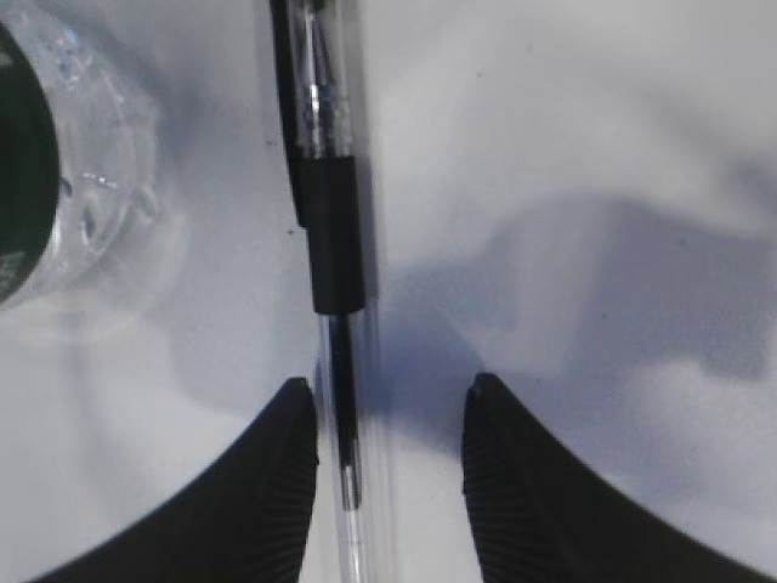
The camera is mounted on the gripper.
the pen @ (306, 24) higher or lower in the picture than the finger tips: higher
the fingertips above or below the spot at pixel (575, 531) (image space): above
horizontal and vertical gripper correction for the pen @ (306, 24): 0.013 m to the left, 0.069 m up
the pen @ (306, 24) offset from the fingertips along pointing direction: 0.017 m
